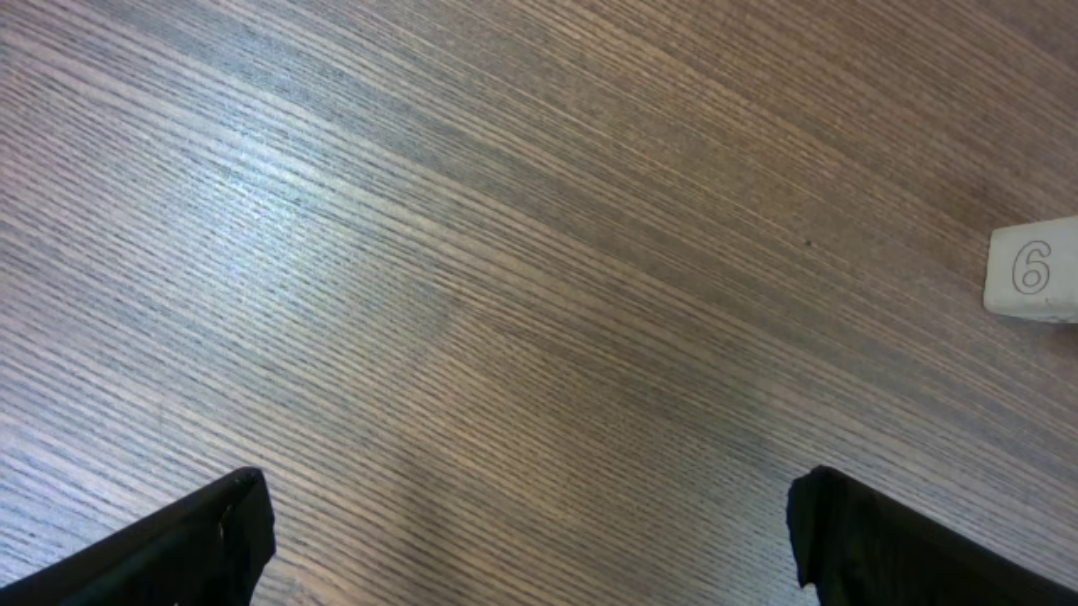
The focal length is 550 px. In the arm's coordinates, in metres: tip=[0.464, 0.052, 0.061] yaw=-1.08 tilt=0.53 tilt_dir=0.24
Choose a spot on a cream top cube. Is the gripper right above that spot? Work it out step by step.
Cream top cube: at (1031, 283)
Going straight down, the gripper lands at: (505, 426)
Error right in the image ≈ 0.171 m
Error up in the image ≈ 0.046 m
Image right, in the arm's axes = (cos(yaw), sin(yaw)) = (cos(-1.08), sin(-1.08)) = (0.471, -0.882)
Image up, in the arm's axes = (-sin(yaw), cos(yaw)) = (0.882, 0.471)
Move = error right · image right + error up · image up = 0.171 · (0.471, -0.882) + 0.046 · (0.882, 0.471) = (0.121, -0.129) m
Target = tip + move = (0.464, 0.052) + (0.121, -0.129) = (0.585, -0.077) m
Distance to move = √(0.121² + (-0.129)²) = 0.177 m
Lined up (within 0.02 m)? 0.177 ≥ 0.02, so no
